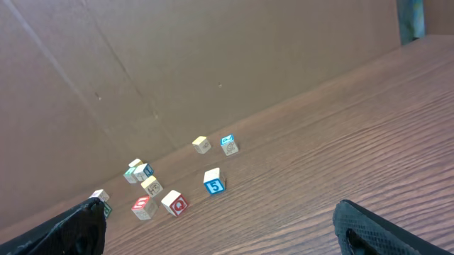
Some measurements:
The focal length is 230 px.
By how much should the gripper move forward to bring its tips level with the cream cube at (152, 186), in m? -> 0.319 metres
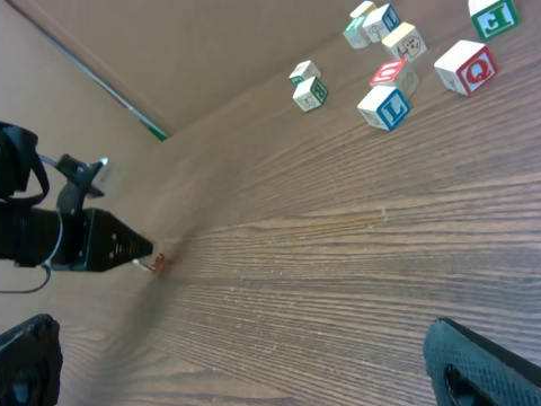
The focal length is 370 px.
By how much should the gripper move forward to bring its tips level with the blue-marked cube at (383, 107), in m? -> 0.274 metres
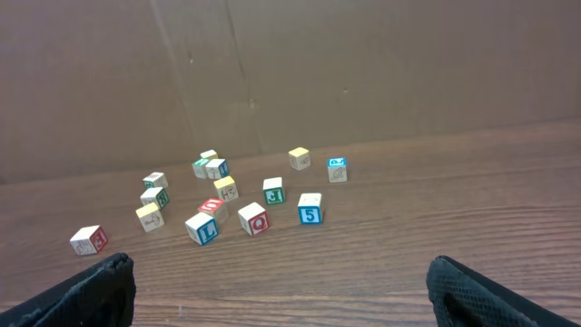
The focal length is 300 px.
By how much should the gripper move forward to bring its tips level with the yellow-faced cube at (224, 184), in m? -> 0.356 metres
